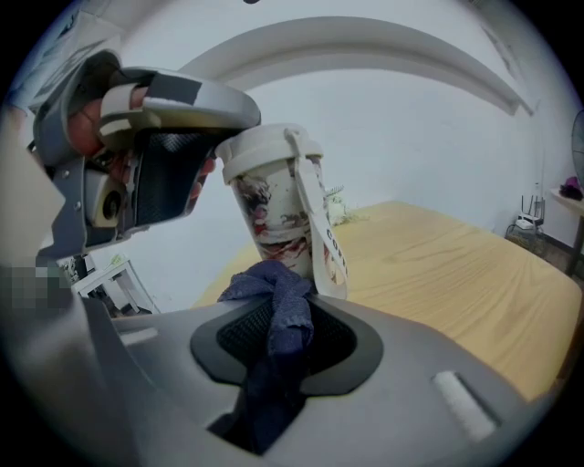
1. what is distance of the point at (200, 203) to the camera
57.6 centimeters
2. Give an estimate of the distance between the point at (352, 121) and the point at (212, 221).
72.7 centimeters
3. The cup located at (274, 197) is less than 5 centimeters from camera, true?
no
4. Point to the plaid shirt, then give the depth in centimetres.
not in this picture
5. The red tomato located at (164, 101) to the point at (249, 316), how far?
not found
